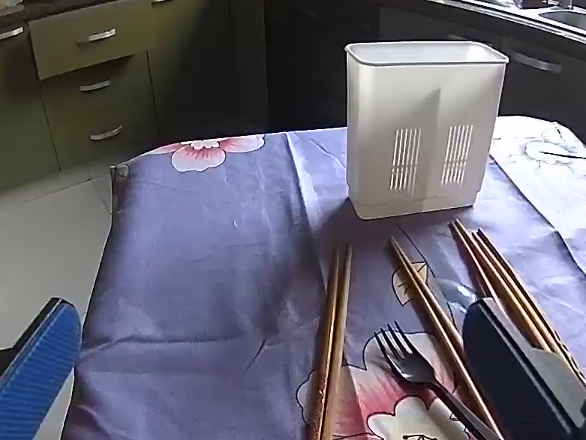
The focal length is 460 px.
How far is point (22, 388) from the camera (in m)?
0.076
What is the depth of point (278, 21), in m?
1.679
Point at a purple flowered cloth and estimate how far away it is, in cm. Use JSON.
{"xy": [198, 284], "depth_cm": 37.6}
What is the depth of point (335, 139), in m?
0.591
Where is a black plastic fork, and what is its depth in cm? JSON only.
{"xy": [426, 378], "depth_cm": 28.1}
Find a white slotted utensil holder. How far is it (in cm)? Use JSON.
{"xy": [424, 131], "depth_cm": 39.4}
